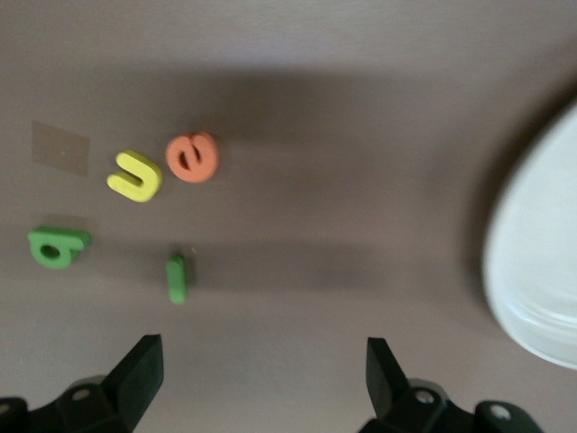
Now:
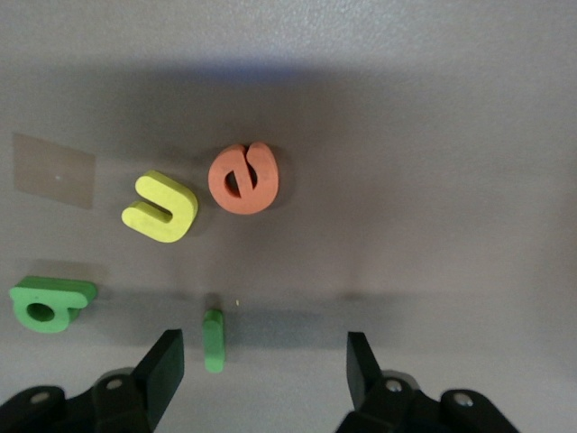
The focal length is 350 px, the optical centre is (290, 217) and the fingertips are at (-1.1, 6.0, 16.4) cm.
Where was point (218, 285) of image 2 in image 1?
[178, 235]
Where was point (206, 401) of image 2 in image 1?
[173, 330]
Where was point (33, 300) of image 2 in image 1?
[45, 243]
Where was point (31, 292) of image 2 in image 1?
[43, 237]
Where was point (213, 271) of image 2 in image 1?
[174, 224]
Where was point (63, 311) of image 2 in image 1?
[66, 252]
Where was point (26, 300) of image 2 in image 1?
[40, 243]
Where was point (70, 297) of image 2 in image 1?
[71, 241]
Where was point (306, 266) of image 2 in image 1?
[243, 222]
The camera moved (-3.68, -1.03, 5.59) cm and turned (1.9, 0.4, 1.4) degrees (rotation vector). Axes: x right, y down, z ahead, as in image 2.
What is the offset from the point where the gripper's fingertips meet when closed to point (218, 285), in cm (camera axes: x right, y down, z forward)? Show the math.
In image 1: (178, 235)
Lens distortion: small
Without the rotation = (178, 235) rotated by (-1.9, -0.4, -1.4) degrees = (176, 249)
Disparity in x = 176 - 218 = -42 px
Pixels from centre = 176 - 290 = -114 px
Depth = (focal length * move right - pixels from centre * move ahead) / disparity = (350 * (-3.68) - (-114) * 5.59) / (-42) = (-1288 - (-637.26)) / (-42) = -650.74 / (-42) = 15.5 cm
Right of the camera = (x - centre x) * depth / focal length = (218 - 290) * 15.5 / 350 = -3.2 cm
Down from the camera = (y - centre y) * depth / focal length = (285 - 217) * 15.5 / 350 = 3.0 cm
From the fingertips = (right, down, depth) - fingertips = (-3.2, 3.0, 15.5) - (-1.1, 6.0, 16.4) = (-2.1, -3.0, -0.9) cm
Would closing now pinch that exact spot? no
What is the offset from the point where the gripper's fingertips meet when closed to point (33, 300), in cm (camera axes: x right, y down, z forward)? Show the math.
In image 1: (45, 243)
Lens distortion: small
Without the rotation = (45, 243) rotated by (-1.9, -0.4, -1.4) degrees = (41, 261)
Disparity in y = 261 - 300 = -39 px
Pixels from centre = 261 - 217 = 44 px
Depth = (focal length * move down - pixels from centre * move ahead) / disparity = (350 * (-1.03) - 44 * 5.59) / (-39) = (-360.5 - 245.96) / (-39) = -606.46 / (-39) = 15.6 cm
Right of the camera = (x - centre x) * depth / focal length = (33 - 290) * 15.6 / 350 = -11.5 cm
Down from the camera = (y - centre y) * depth / focal length = (300 - 217) * 15.6 / 350 = 3.7 cm
From the fingertips = (right, down, depth) - fingertips = (-11.5, 3.7, 15.6) - (-1.1, 6.0, 16.4) = (-10.4, -2.3, -0.8) cm
Would closing now pinch that exact spot? no
